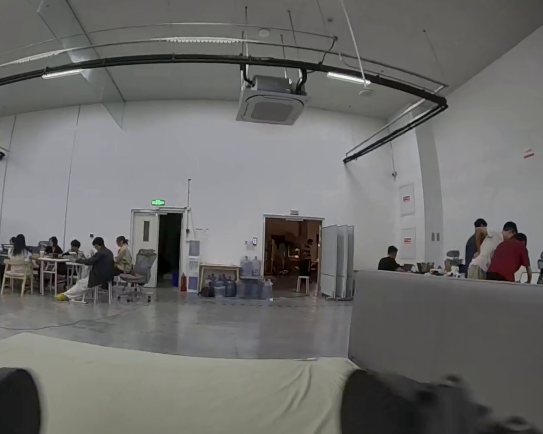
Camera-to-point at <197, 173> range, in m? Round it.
7.3 meters
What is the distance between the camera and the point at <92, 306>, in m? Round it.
3.9 meters
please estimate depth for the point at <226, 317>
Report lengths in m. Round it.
4.5 meters
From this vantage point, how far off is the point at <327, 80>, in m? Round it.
6.7 meters
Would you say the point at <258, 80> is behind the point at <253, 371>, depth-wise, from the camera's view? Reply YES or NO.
YES
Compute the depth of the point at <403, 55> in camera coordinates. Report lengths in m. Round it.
5.3 meters
